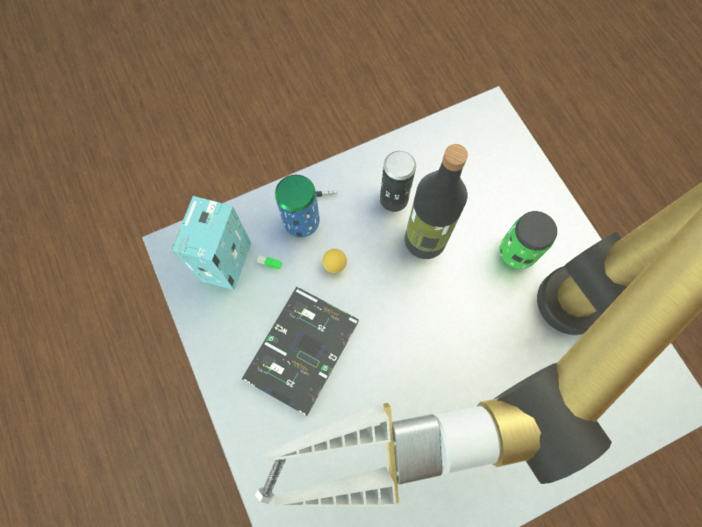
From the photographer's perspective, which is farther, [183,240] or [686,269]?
[183,240]

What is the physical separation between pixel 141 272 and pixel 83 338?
10.55 inches

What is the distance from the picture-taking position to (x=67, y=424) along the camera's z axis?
1618 millimetres

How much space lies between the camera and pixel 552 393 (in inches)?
22.02

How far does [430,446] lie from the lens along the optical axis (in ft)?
1.810

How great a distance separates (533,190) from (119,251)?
4.481 feet

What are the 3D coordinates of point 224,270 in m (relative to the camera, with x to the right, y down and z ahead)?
(-0.201, 0.012, 0.855)

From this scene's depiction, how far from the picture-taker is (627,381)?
553mm

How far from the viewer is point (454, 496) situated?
0.835 m

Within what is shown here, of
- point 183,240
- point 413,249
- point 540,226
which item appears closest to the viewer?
point 183,240

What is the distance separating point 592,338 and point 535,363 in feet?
1.143

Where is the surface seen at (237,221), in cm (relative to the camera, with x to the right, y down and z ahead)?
(-18.1, -6.6, 85.7)

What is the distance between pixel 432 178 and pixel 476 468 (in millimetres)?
459

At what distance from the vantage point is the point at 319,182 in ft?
3.301

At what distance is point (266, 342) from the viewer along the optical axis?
0.894m

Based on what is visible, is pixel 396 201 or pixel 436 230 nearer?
pixel 436 230

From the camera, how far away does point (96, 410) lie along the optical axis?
5.351 ft
